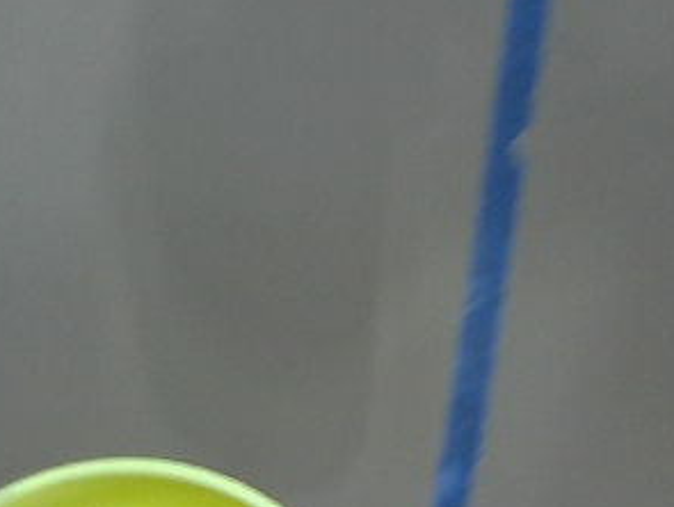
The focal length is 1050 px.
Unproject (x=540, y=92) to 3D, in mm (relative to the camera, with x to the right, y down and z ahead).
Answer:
(51, -40, 264)

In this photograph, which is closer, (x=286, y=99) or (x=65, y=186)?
(x=286, y=99)

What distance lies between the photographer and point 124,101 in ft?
0.985

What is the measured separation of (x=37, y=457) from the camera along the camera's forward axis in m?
0.307

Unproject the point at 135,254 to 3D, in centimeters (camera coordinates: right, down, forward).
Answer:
(-5.7, 0.0, 29.9)

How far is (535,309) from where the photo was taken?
0.265 metres

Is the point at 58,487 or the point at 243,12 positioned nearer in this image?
the point at 58,487

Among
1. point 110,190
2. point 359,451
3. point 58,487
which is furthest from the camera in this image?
point 110,190

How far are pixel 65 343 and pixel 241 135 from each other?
0.080 m

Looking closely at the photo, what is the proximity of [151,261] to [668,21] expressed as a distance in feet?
0.495

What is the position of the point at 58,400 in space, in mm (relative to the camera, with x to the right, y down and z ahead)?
(-80, 42, 306)

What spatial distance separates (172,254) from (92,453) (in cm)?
6.0

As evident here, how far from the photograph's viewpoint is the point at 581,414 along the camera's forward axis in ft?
0.860

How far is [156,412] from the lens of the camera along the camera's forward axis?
0.972 ft

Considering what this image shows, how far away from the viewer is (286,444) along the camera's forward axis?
0.285m

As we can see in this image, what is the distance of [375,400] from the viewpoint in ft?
0.910

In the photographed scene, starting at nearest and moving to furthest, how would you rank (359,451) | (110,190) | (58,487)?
(58,487) → (359,451) → (110,190)

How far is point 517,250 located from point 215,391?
0.296 ft

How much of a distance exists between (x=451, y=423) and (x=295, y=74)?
100 millimetres

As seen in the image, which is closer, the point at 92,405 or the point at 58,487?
the point at 58,487

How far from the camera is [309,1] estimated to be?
0.283 meters

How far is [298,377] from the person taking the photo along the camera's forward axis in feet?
0.930

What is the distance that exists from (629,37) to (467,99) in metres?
0.042
